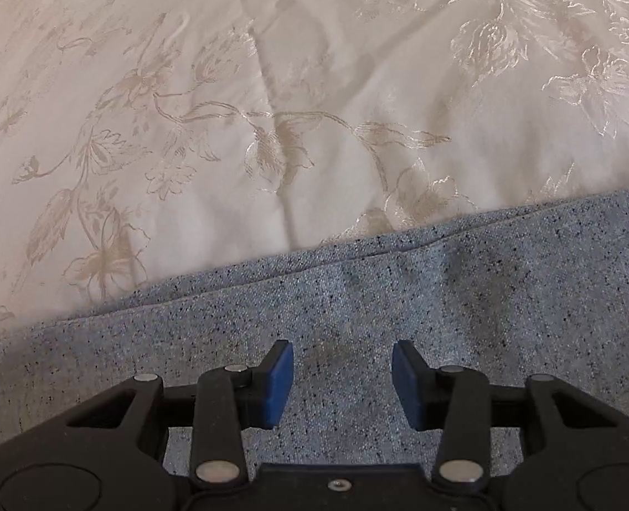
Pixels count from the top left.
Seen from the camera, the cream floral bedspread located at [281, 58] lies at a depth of 26.4 cm.
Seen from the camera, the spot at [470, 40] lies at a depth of 23.1 cm.
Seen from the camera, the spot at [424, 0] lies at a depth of 25.4 cm.
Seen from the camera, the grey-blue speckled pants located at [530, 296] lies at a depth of 18.1 cm.
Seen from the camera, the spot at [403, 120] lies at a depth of 22.3 cm.
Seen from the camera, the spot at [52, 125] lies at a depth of 32.3 cm.
